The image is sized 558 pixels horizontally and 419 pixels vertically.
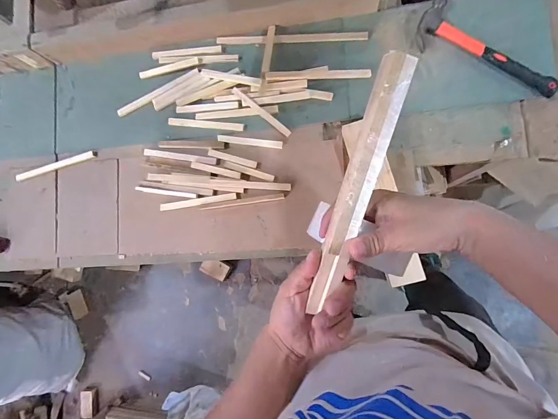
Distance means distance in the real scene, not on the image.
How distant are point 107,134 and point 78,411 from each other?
1517 millimetres

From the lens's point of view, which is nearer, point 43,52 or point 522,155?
point 522,155

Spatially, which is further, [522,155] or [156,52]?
[156,52]

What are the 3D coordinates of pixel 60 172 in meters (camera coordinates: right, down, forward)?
(-0.497, -0.083, 0.716)

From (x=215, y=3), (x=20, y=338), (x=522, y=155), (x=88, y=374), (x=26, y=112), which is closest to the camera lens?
(x=522, y=155)

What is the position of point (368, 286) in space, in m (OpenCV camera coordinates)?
(0.381, 0.328, 1.339)

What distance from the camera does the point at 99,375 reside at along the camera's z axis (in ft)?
5.006

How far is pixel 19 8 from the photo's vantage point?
648 mm

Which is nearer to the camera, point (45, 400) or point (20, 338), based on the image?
point (20, 338)

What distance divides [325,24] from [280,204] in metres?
0.382

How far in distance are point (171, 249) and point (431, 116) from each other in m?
0.588

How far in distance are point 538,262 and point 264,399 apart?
1.015 feet

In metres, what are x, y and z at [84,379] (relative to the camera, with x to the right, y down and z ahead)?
(-0.939, 0.819, 1.522)

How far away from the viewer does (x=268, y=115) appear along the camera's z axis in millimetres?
643

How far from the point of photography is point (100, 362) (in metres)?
1.540

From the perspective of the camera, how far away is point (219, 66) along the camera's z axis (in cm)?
67.1

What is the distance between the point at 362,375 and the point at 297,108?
49.4 centimetres

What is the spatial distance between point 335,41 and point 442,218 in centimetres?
48.1

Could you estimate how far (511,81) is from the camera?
1.896 ft

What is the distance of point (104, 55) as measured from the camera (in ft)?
2.222

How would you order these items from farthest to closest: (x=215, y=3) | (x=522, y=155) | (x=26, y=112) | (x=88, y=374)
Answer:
1. (x=88, y=374)
2. (x=26, y=112)
3. (x=215, y=3)
4. (x=522, y=155)

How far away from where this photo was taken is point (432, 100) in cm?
59.2

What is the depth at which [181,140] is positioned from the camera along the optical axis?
0.673m
